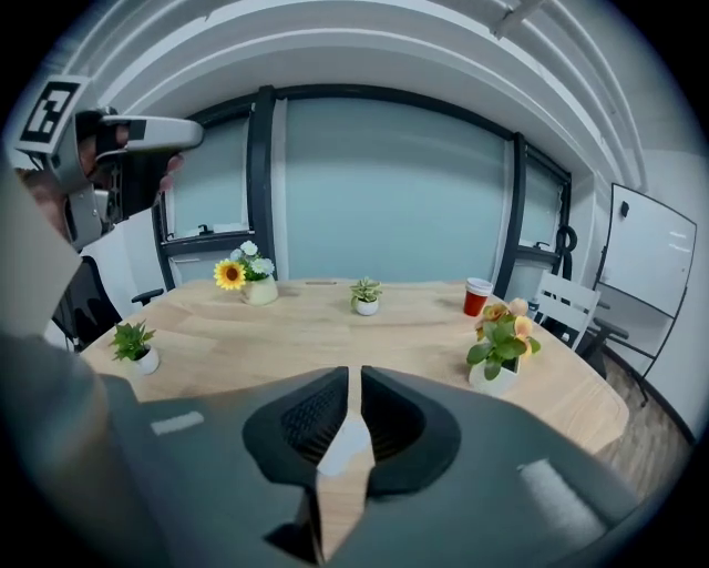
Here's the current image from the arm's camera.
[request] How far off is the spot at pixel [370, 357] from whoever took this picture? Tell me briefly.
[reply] Around 11.6 inches.
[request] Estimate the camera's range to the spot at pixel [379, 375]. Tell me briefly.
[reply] The spot at pixel [379, 375] sits about 3.6 inches away.
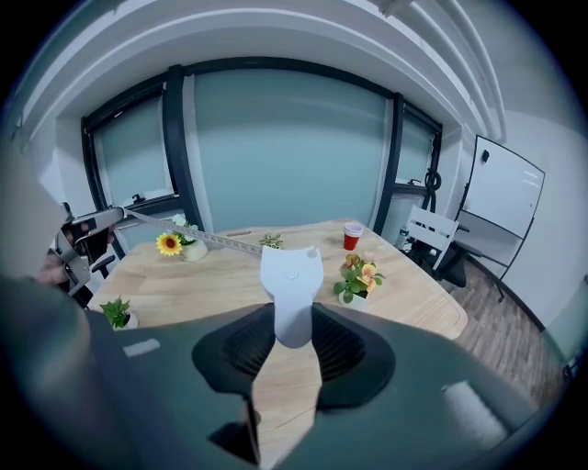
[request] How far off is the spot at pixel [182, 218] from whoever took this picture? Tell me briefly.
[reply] Around 16.6 inches.
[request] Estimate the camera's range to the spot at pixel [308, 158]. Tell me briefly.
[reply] The spot at pixel [308, 158] sits about 36.7 inches away.
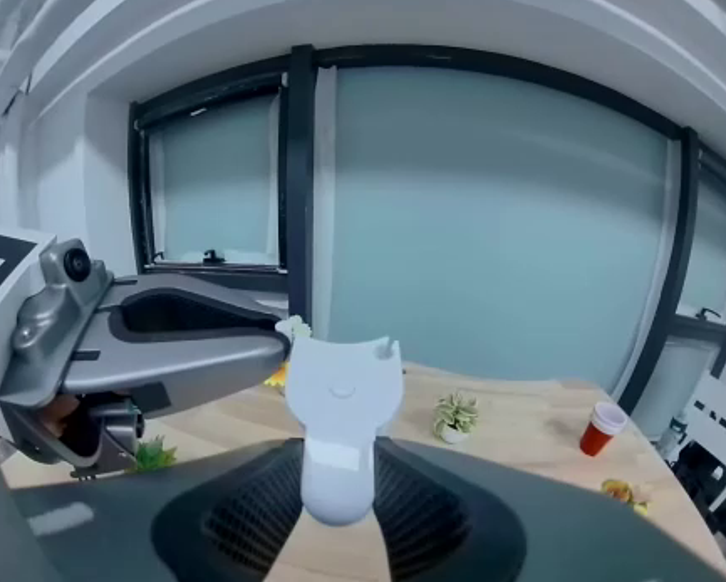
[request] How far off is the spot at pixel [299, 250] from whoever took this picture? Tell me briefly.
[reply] Around 35.7 inches.
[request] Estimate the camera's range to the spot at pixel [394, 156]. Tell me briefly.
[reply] The spot at pixel [394, 156] sits about 34.7 inches away.
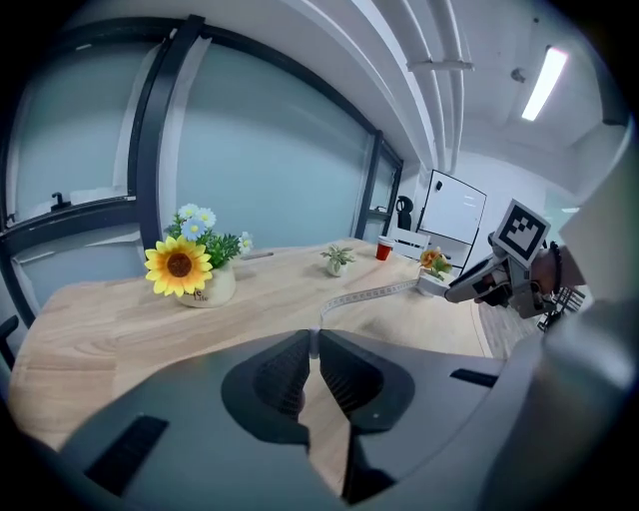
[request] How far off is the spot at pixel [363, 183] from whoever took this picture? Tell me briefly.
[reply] Around 56.7 inches.
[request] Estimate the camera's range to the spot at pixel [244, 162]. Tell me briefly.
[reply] The spot at pixel [244, 162] sits about 25.7 inches away.
